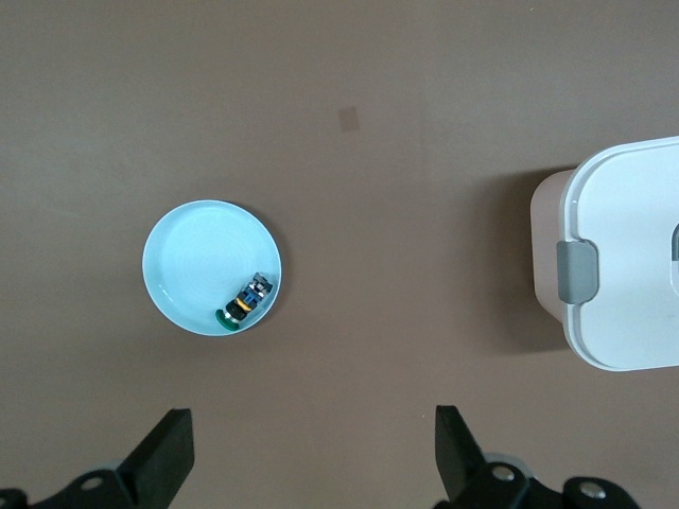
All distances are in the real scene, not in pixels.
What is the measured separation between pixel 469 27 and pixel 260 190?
13.28 inches

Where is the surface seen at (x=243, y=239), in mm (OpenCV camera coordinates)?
(-134, -27, 556)

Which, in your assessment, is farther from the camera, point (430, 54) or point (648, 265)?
point (430, 54)

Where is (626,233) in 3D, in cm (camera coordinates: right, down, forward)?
(27.8, -2.5, 39.9)

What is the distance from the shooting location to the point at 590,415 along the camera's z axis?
604mm

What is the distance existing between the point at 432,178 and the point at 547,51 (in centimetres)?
21.4

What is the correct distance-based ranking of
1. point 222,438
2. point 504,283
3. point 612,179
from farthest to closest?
point 222,438 → point 504,283 → point 612,179

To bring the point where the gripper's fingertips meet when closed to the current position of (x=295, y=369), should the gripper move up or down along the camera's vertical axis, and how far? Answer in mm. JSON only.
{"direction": "down", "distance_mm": 97}

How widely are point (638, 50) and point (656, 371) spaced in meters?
0.441

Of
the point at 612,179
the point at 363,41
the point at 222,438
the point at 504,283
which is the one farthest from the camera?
the point at 222,438

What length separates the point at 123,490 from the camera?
10.1cm

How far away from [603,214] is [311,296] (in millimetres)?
358

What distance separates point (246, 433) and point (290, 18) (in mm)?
574

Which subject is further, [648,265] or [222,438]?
[222,438]

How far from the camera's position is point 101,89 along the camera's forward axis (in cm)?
52.6

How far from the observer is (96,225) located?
555 mm

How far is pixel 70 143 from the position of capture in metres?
0.537

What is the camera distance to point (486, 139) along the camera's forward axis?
536 millimetres

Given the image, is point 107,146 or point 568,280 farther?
point 107,146

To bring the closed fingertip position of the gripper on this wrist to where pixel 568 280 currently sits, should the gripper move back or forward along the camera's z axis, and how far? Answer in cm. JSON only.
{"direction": "forward", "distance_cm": 24.7}

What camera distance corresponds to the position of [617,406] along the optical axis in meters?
0.601

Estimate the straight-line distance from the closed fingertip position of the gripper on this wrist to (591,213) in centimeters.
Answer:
35.9

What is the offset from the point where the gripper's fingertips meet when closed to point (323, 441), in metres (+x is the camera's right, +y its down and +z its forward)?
(-0.019, 0.210, 0.446)

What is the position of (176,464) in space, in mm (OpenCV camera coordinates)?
(-55, 68, 135)

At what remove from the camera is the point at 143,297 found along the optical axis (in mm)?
573

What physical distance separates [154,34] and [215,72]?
3.50 inches

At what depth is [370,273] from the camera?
56.7cm
